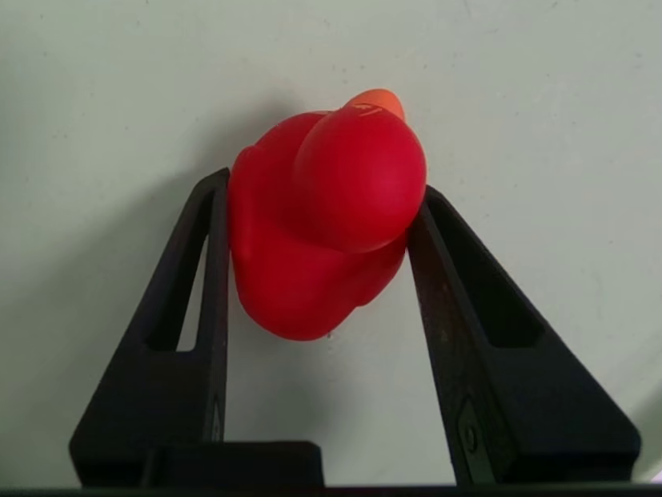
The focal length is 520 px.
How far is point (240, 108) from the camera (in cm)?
13.0
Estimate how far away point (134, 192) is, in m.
0.128
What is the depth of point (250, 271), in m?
0.124
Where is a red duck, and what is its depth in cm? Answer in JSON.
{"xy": [326, 216], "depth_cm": 10.6}
